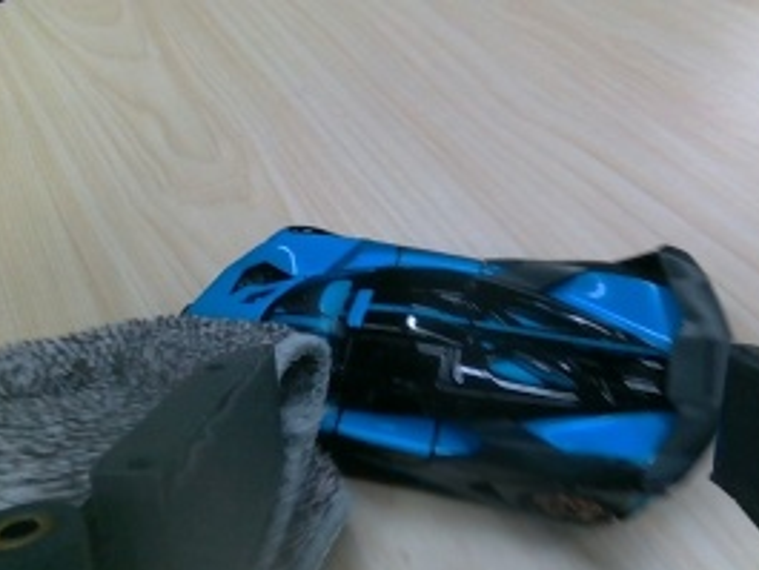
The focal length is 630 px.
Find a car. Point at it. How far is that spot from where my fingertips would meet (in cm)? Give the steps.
Where the fingertips would meet: at (495, 379), depth ≈ 11.2 cm
Car: at (528, 373), depth ≈ 14.9 cm
Ahead = object depth - fingertip depth = 14.9 - 11.2 = 3.7 cm
Right of the fingertips ≈ 1.1 cm
Down from the fingertips ≈ 0.1 cm
Straight-line distance = √(ahead² + right² + down²) = √(3.7² + 1.1² + 0.1²) = 3.9 cm
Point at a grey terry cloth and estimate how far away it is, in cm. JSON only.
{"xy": [1, 431], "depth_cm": 13.1}
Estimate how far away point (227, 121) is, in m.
0.261
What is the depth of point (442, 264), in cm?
17.2
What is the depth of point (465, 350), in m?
0.152
